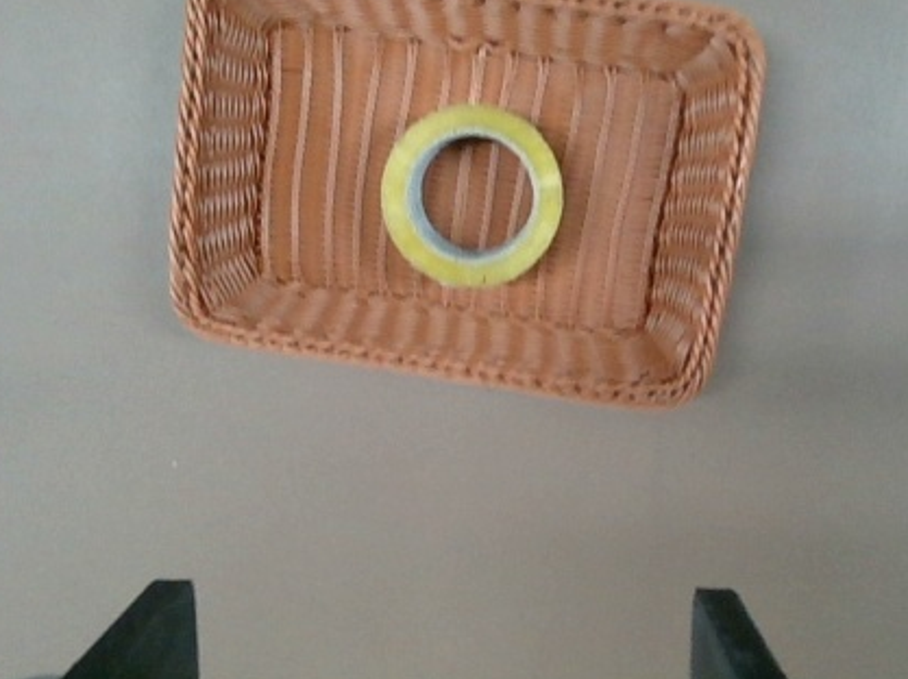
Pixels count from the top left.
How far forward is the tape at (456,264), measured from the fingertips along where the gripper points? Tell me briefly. The approach depth from the fingertips to the tape at (456,264) is about 37.4 centimeters.
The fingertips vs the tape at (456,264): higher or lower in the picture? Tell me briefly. The fingertips are lower in the picture.
